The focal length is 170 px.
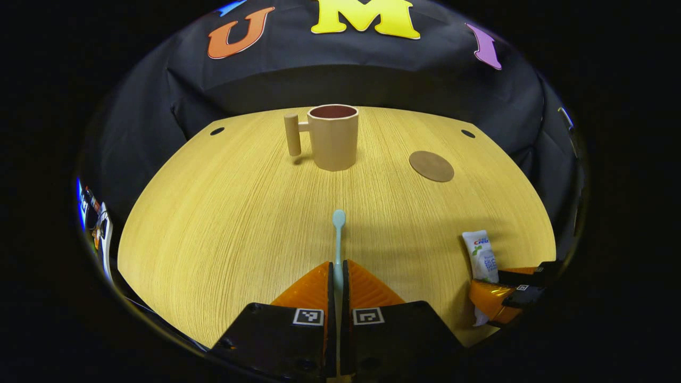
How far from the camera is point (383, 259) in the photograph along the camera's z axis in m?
0.171

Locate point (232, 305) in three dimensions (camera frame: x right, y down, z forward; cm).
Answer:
(-12.1, 14.2, 12.5)

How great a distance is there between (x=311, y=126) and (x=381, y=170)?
0.438 feet

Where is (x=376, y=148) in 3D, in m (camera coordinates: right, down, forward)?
(0.071, -0.101, 0.308)

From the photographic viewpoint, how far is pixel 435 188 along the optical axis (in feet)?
0.782

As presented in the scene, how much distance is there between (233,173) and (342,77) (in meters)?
0.434

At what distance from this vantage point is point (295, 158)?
292 millimetres

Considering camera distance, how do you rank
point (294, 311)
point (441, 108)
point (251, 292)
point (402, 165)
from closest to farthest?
point (294, 311)
point (251, 292)
point (402, 165)
point (441, 108)

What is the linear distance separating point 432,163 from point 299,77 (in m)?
0.472

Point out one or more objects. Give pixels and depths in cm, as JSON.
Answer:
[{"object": "toothpaste", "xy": [479, 252], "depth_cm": 14.1}, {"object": "pale blue toothbrush", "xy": [339, 221], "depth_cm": 18.1}, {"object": "beige cup", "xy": [332, 139], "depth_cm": 22.3}, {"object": "round brown coaster", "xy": [431, 166], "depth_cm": 27.2}, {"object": "wooden table", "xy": [213, 213], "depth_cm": 20.9}]

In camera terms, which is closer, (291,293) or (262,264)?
(291,293)

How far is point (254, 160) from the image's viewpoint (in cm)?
29.0

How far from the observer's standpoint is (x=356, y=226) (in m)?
0.200

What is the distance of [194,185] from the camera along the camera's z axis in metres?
0.248

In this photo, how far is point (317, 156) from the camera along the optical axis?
10.08 inches

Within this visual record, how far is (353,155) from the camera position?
26.0 centimetres

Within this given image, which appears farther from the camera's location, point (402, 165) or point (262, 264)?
point (402, 165)

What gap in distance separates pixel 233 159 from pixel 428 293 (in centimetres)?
40.9
